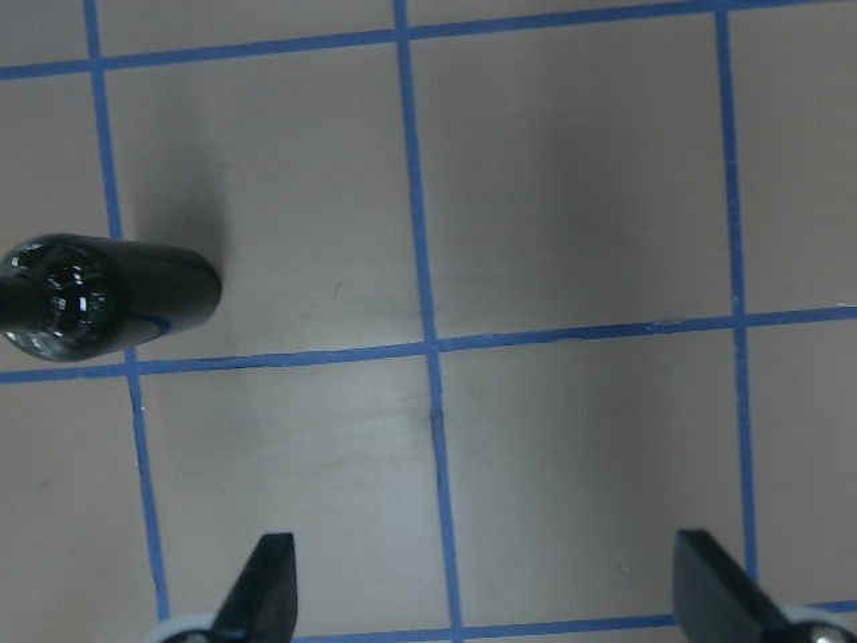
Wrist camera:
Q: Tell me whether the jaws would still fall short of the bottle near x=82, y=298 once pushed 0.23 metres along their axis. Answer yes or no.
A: No.
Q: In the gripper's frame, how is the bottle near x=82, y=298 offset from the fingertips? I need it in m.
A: 0.184 metres to the left; 0.055 metres up; 0.150 metres forward.
